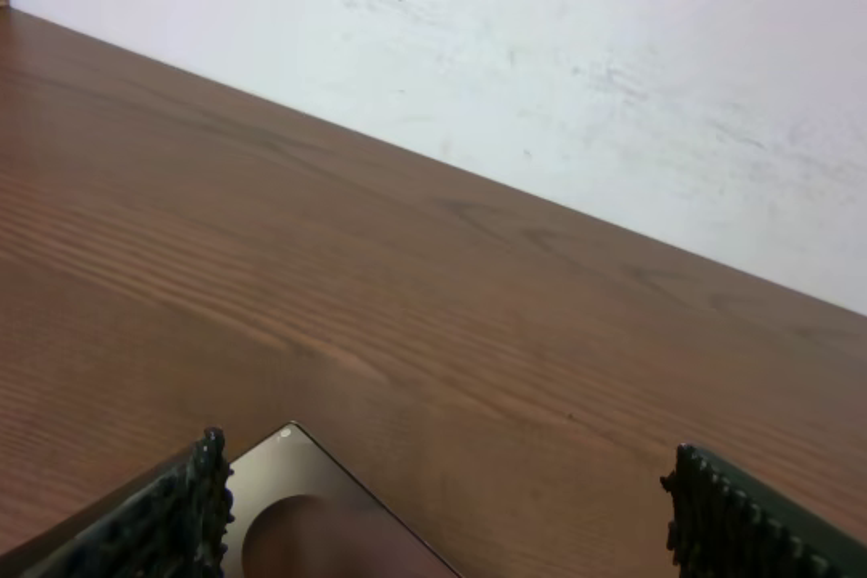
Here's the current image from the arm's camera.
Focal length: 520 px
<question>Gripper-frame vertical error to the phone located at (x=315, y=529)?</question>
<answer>11.5 centimeters down</answer>
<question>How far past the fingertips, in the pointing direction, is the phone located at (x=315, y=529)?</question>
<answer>8.1 centimeters</answer>
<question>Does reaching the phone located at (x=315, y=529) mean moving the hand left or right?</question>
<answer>left</answer>
